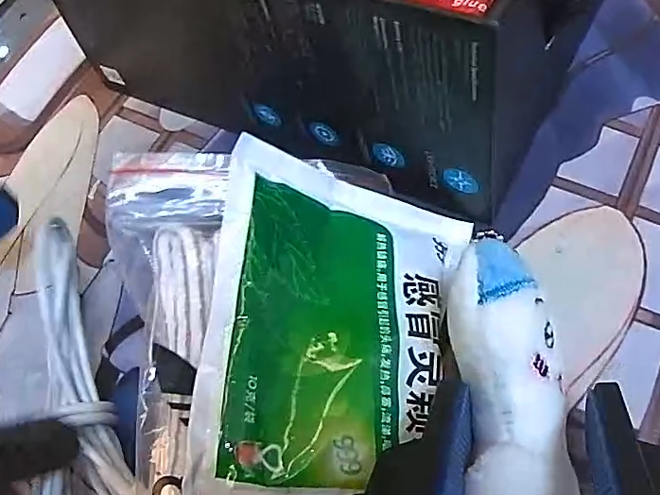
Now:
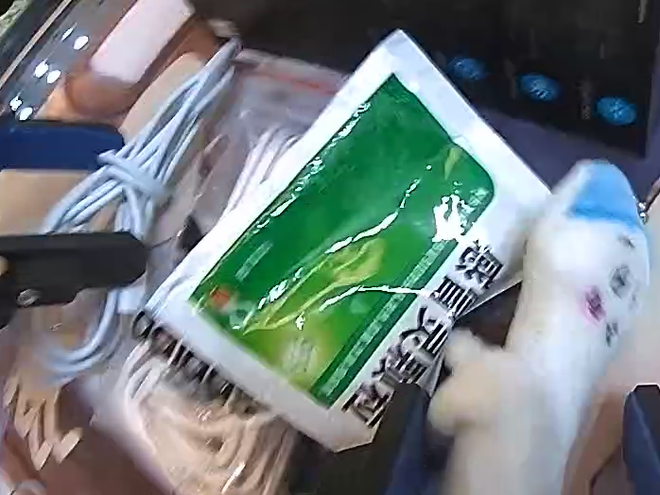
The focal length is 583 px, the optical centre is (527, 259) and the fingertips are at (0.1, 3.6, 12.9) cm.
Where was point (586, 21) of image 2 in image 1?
[425, 97]
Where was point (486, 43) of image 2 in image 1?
[339, 113]
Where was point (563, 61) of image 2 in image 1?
[407, 133]
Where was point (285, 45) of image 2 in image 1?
[166, 98]
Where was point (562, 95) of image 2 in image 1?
[409, 164]
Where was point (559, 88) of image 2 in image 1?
[406, 158]
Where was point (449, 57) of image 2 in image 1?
[307, 123]
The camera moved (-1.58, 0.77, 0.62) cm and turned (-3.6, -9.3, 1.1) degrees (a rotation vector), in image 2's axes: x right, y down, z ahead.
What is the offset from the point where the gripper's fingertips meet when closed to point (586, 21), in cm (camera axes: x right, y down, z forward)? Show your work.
Match in image 1: (425, 97)
Lens distortion: too large to triangulate
Depth ≈ 11.7 cm
Right of the camera ≈ 1.3 cm
Down from the camera ≈ -5.1 cm
Offset = (right, down, depth) - fingertips = (1.3, -5.1, 11.7) - (0.1, 3.6, 12.9) = (1.2, -8.7, -1.2) cm
Between the fingers? no
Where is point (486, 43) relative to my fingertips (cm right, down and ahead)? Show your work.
Match in image 1: (339, 113)
Lens distortion: too large to triangulate
Depth ≈ 13.8 cm
Right of the camera ≈ -1.0 cm
Down from the camera ≈ -5.4 cm
Offset = (right, down, depth) - fingertips = (-1.0, -5.4, 13.8) - (0.1, 3.6, 12.9) = (-1.1, -9.0, 0.9) cm
Between the fingers? no
